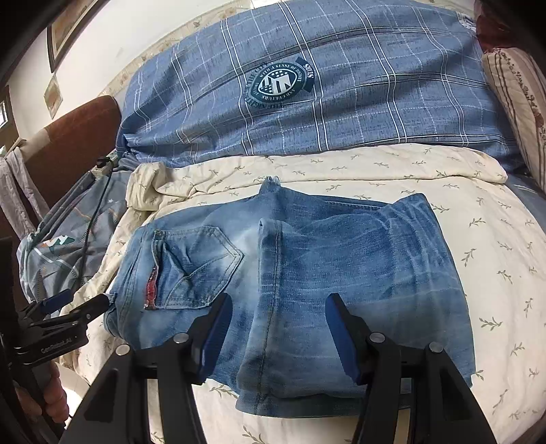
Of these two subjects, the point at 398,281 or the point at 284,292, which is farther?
the point at 284,292

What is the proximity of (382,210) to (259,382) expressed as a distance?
18.8 centimetres

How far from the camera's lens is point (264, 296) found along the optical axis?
17.5cm

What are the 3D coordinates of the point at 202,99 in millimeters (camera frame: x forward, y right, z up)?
(415, -188, 354)

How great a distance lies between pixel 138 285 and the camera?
20.7 cm

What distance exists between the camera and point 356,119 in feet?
1.13

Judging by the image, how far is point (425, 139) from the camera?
0.29 metres

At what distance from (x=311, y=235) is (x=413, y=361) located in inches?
5.99

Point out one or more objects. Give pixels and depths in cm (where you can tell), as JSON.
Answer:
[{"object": "blue checked duvet", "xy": [341, 113], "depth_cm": 34.8}, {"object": "striped floral pillow", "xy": [519, 113]}, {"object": "round green emblem", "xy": [276, 84], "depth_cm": 34.6}, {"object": "jeans", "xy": [307, 273], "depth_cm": 18.2}, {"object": "back pocket", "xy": [195, 266], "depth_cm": 21.1}]

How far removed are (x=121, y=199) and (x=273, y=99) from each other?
1.447 ft

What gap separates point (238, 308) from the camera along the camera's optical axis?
182 mm

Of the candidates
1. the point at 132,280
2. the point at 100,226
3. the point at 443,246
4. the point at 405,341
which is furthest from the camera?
the point at 100,226

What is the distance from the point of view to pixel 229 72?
366 millimetres

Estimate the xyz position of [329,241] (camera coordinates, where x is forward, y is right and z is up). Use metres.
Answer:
(0.193, 0.049, -0.001)

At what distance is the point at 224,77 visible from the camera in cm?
37.5

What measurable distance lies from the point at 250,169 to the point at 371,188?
0.24 m

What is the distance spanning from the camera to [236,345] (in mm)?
160

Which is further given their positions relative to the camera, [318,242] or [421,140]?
[421,140]
